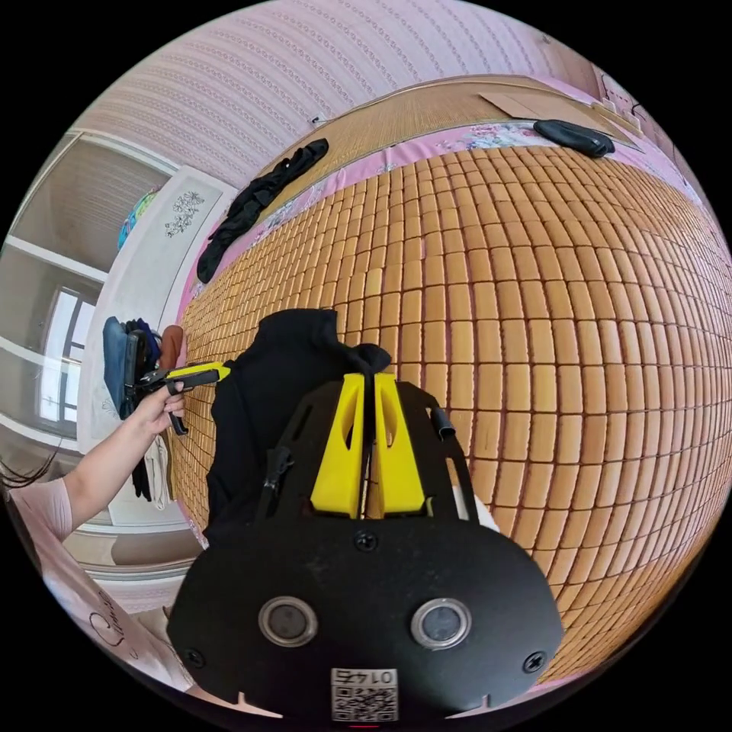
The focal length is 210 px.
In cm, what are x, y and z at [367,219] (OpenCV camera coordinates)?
(-0.1, -19.4, 23.0)

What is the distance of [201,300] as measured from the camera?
57.0 centimetres

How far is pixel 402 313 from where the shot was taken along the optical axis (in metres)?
0.18

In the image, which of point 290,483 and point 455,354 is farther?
point 455,354

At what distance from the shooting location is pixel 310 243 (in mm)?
278

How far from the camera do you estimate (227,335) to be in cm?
36.8

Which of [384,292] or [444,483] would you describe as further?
[384,292]

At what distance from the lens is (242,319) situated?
1.140 feet

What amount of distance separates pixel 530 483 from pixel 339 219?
14.22 inches

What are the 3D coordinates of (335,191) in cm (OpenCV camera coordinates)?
(-5.5, -31.2, 28.7)

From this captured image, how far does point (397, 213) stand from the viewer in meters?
0.21

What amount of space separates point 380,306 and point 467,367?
0.10 meters

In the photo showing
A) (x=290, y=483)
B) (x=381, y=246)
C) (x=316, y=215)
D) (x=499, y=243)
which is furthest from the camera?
(x=316, y=215)

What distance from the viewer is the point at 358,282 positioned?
212mm

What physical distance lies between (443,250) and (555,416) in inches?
6.48

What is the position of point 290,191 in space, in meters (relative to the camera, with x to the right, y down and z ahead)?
(-0.202, -0.471, 0.416)

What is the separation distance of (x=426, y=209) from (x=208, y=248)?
0.78 metres

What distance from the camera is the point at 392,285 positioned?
0.623 ft

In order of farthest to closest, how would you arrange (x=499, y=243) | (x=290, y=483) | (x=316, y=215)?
(x=316, y=215)
(x=499, y=243)
(x=290, y=483)

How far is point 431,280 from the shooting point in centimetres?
17.1

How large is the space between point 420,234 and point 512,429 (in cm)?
19.5

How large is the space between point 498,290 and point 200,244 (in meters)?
1.35

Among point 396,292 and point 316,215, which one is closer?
point 396,292
